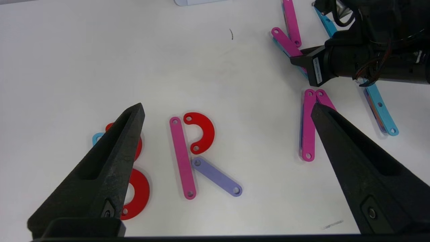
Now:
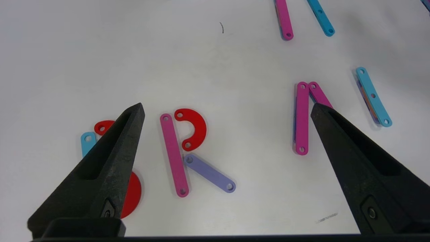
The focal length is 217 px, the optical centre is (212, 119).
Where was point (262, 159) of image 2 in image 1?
[269, 164]
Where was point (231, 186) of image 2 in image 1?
[237, 190]
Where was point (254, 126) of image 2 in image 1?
[261, 131]
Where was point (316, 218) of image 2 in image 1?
[322, 225]
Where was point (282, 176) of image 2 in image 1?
[288, 182]
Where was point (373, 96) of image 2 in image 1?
[380, 105]
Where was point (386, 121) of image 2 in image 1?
[393, 130]
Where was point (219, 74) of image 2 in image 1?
[228, 79]
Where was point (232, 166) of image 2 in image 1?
[239, 170]
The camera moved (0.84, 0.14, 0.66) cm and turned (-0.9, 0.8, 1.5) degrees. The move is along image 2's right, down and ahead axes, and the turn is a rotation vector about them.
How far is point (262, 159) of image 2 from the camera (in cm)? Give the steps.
Match in image 1: (269, 164)
Lens distortion: small
With the camera's turn undone = (269, 164) rotated by (0.9, -0.8, -1.5) degrees = (267, 159)
Parallax in x = 267 - 262 = 5 px, too small to triangulate
Depth ≈ 34.0 cm
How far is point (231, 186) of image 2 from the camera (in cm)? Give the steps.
Match in image 1: (237, 190)
Lens distortion: small
With the camera's turn undone = (237, 190) rotated by (0.9, -0.8, -1.5) degrees = (236, 186)
Parallax in x = 236 - 231 = 5 px, too small to triangulate
Depth ≈ 32.3 cm
